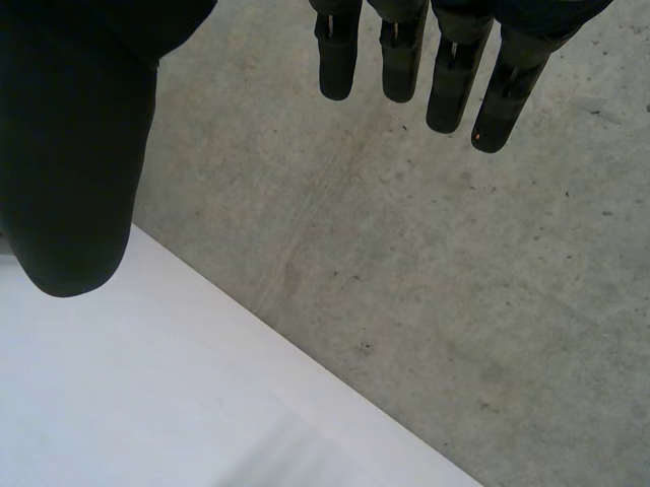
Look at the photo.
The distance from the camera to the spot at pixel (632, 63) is 22 in.
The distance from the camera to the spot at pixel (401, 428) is 26 in.
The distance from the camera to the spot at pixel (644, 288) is 22 in.
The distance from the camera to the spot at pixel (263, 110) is 30 in.
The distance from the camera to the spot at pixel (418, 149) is 26 in.
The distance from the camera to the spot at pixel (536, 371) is 23 in.
